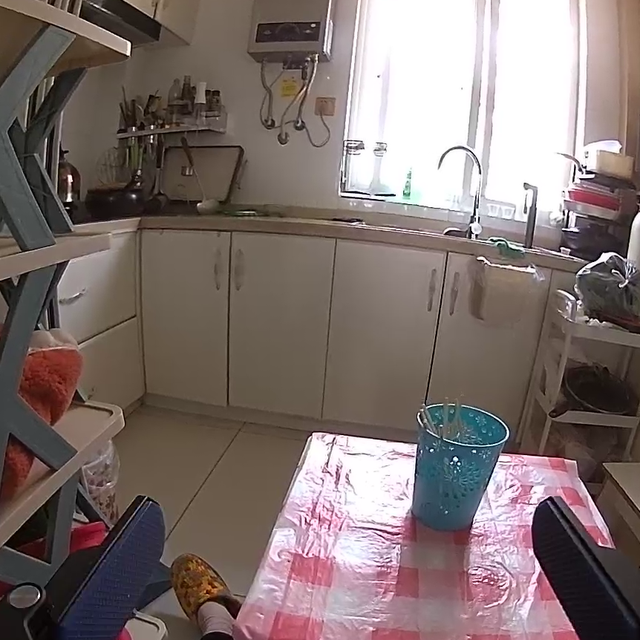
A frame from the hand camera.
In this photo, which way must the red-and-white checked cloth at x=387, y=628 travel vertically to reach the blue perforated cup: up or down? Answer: up
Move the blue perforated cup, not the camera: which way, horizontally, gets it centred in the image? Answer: left
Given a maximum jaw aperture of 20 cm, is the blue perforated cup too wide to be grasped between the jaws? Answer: no
